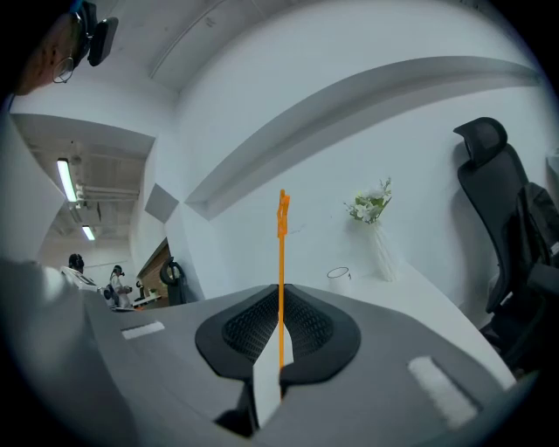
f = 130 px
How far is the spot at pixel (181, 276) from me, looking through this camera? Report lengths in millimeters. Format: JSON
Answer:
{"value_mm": 706}
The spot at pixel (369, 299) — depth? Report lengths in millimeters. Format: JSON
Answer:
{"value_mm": 322}
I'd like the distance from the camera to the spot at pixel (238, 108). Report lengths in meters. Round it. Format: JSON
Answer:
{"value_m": 0.53}
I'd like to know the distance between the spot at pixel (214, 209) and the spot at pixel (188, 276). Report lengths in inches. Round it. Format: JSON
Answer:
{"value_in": 19}
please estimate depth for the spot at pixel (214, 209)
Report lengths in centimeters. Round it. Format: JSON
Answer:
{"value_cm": 85}
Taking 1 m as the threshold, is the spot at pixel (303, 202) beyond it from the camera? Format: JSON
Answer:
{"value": false}
